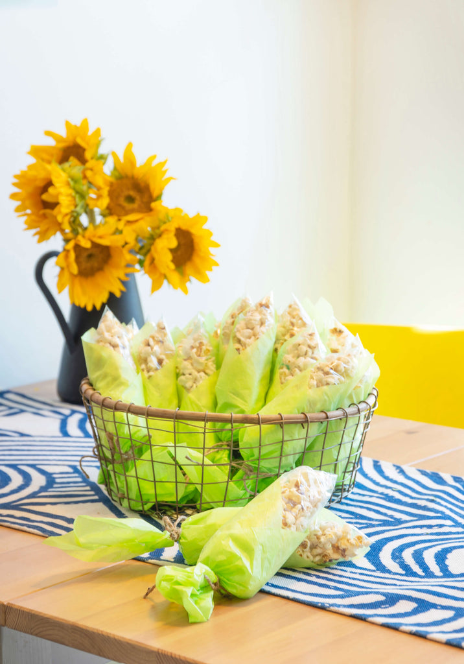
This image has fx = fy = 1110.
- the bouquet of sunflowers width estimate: 0.34 m
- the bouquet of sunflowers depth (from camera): 1.70 m
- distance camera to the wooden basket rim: 1.24 m
